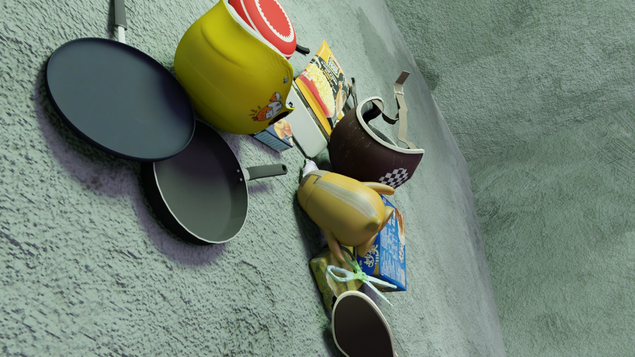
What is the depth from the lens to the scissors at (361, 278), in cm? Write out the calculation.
Edge pixels: (339, 245), (395, 288)
Actual size across the line of sight ≈ 14.9 cm
Apparent size = √((395 - 339)² + (288 - 245)²) = 71 px
Focal length ≈ 460 px
Distance from the camera = focal length · actual size / apparent size = 460 · 14.9 / 71 = 96.5 cm
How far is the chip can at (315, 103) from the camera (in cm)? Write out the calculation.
Edge pixels: (339, 82), (328, 136)
Actual size across the line of sight ≈ 15.0 cm
Apparent size = √((339 - 328)² + (136 - 82)²) = 55 px
Distance from the camera = focal length · actual size / apparent size = 460 · 15.0 / 55 = 125.5 cm
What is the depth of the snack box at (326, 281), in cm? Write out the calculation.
Edge pixels: (324, 248), (357, 290)
Actual size across the line of sight ≈ 12.0 cm
Apparent size = √((357 - 324)² + (290 - 248)²) = 53 px
Distance from the camera = focal length · actual size / apparent size = 460 · 12.0 / 53 = 104.2 cm
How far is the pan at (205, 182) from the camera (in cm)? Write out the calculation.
Edge pixels: (140, 176), (287, 168)
Actual size across the line of sight ≈ 24.9 cm
Apparent size = √((287 - 140)² + (176 - 168)²) = 147 px
Distance from the camera = focal length · actual size / apparent size = 460 · 24.9 / 147 = 77.9 cm
